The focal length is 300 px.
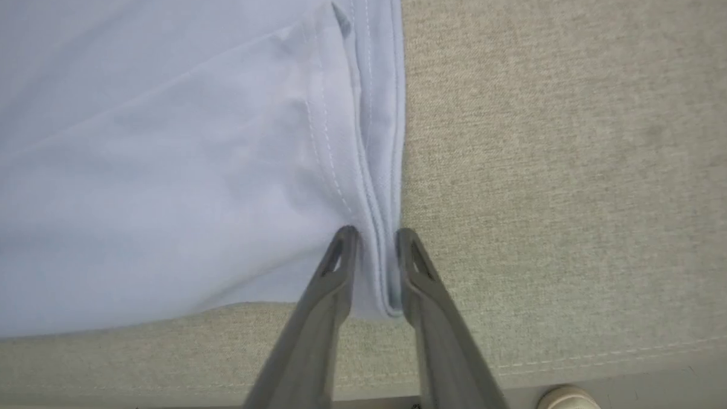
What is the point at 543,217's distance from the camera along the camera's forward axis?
0.116 m

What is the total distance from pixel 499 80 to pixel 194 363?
0.623 feet

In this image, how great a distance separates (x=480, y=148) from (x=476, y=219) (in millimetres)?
29

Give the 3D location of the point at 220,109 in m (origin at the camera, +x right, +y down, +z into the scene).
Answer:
(-0.064, -0.043, 0.134)

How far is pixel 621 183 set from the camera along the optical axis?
11.3cm

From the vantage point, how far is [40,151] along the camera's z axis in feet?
0.496

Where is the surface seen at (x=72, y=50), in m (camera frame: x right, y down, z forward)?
(-0.158, -0.084, 0.154)

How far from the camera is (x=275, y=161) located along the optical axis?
0.127 metres

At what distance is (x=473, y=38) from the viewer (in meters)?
0.124

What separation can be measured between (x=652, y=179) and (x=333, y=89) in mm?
129

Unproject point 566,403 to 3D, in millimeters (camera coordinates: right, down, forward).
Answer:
(243, 239, 344)

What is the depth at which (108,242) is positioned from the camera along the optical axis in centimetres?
14.1

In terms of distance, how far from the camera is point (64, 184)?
147mm

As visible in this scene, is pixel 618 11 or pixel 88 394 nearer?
pixel 618 11

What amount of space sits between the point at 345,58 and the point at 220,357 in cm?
14.6

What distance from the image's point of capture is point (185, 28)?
14.0 cm

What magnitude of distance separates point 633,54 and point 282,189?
154 millimetres

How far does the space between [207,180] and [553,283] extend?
15.3 cm

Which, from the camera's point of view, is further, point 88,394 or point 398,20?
point 88,394

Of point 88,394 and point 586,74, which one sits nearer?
point 586,74

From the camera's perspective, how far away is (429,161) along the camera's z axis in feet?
0.403
